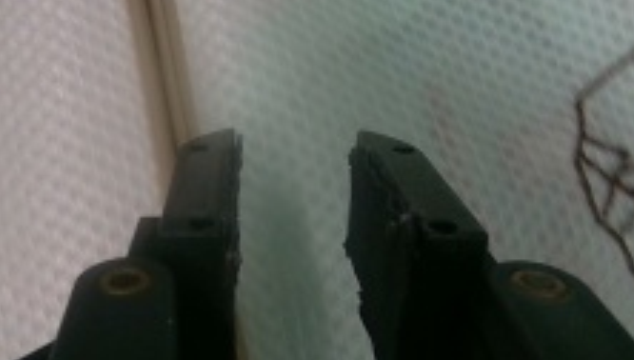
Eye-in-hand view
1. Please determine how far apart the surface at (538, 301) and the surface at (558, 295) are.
My estimate is 0.3cm.
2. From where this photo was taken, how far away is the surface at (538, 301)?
The camera is 7.0cm from the surface at (538, 301).
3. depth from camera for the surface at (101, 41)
About 14.8cm.
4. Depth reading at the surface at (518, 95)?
It's 15.8cm away.
